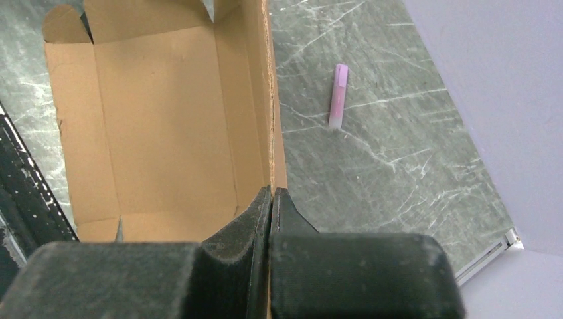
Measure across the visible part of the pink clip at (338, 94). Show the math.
Actual size ≈ 11.7 cm
Edge pixels: (334, 127), (342, 64)
Size in pixels = √((342 − 334)² + (127 − 64)²) = 64 px
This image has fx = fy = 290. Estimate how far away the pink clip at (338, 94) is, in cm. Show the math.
Depth = focal length × actual size / size in pixels = 290 × 11.7 / 64 = 53.0 cm
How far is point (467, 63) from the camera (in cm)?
53.8
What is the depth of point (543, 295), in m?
0.497
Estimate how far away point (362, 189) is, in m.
0.527
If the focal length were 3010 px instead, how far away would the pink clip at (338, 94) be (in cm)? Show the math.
Depth = focal length × actual size / size in pixels = 3010 × 11.7 / 64 = 550.3 cm
